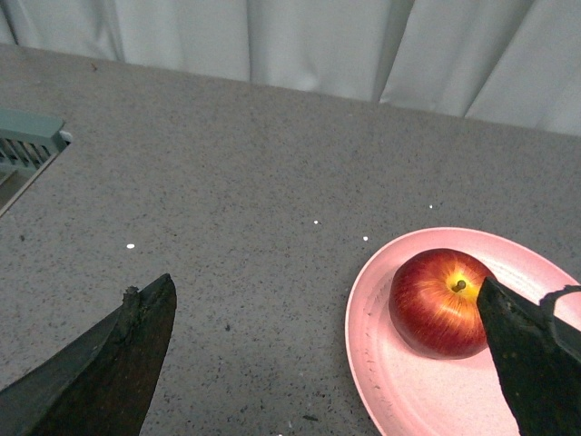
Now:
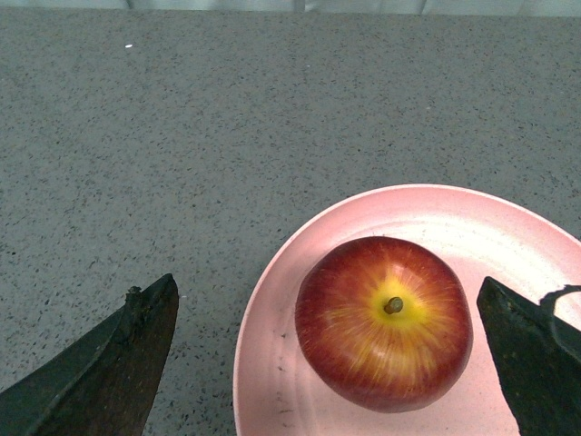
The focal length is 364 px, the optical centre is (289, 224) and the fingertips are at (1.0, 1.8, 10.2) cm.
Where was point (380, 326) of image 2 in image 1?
[453, 293]
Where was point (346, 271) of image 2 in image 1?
[432, 261]
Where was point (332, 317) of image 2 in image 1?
[424, 285]
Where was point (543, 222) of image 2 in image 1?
[550, 265]
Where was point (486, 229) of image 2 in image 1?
[510, 267]
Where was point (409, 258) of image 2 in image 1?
[469, 261]
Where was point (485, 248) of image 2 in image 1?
[509, 279]
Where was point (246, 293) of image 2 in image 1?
[340, 285]
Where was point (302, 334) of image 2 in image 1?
[401, 297]
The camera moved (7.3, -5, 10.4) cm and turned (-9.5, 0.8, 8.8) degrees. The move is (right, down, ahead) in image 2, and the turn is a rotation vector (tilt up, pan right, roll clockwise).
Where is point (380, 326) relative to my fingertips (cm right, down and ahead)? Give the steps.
In image 1: (453, 293)
Lens distortion: small
Corrected for the turn = (453, 293) rotated by (9.5, -0.8, -8.8) degrees = (449, 207)
Parallax in y = 207 - 326 = -119 px
Pixels from centre = 207 - 224 = -17 px
Depth = (focal length * move down - pixels from centre * move ahead) / parallax = (364 * (-5) - (-17) * 10.4) / (-119) = (-1820 - (-176.8)) / (-119) = -1643.2 / (-119) = 13.8 cm
Right of the camera = (x - centre x) * depth / focal length = (380 - 289) * 13.8 / 364 = 3.4 cm
Down from the camera = (y - centre y) * depth / focal length = (326 - 224) * 13.8 / 364 = 3.9 cm
Offset = (right, down, depth) - fingertips = (3.4, 3.9, 13.8) - (1.0, 1.8, 10.2) = (2.4, 2.1, 3.6) cm
Would closing now pinch that exact spot? no
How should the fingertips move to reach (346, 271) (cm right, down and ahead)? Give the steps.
In image 1: (432, 261)
Lens distortion: small
Corrected for the turn = (432, 261) rotated by (9.5, -0.8, -8.8) degrees = (426, 179)
Parallax in y = 179 - 271 = -92 px
Pixels from centre = 179 - 224 = -45 px
Depth = (focal length * move down - pixels from centre * move ahead) / parallax = (364 * (-5) - (-45) * 10.4) / (-92) = (-1820 - (-468)) / (-92) = -1352 / (-92) = 14.7 cm
Right of the camera = (x - centre x) * depth / focal length = (346 - 289) * 14.7 / 364 = 2.3 cm
Down from the camera = (y - centre y) * depth / focal length = (271 - 224) * 14.7 / 364 = 1.9 cm
Offset = (right, down, depth) - fingertips = (2.3, 1.9, 14.7) - (1.0, 1.8, 10.2) = (1.3, 0.1, 4.5) cm
Would closing now pinch that exact spot? no
